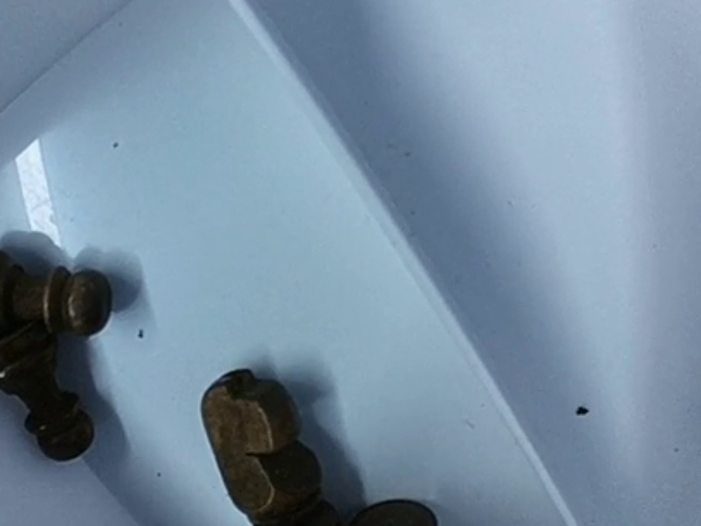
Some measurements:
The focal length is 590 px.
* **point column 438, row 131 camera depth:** 0.09 meters
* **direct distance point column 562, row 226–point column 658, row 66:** 0.03 meters
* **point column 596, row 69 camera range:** 0.09 meters
